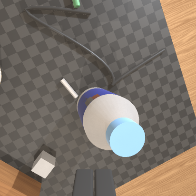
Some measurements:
Q: How far into the scene is the spot at pixel (28, 154), counting from the camera?
A: 25.7 centimetres.
Q: What depth does the camera see the cube @ (43, 164) at?
A: 23.9 centimetres.
Q: Please report the distance between the lens and the bottle @ (110, 121).
A: 14.6 centimetres.
Q: Let me check the distance from the spot at pixel (125, 172) to the cube @ (43, 164).
A: 14.6 centimetres.
Q: Has the spot at pixel (46, 154) got more than 10 centimetres of space between it and the camera?
A: Yes.
Q: The spot at pixel (194, 92) closer than the spot at pixel (46, 92)?
A: No.
Q: From the camera, how far is the spot at pixel (155, 138)?
A: 30.0 centimetres.
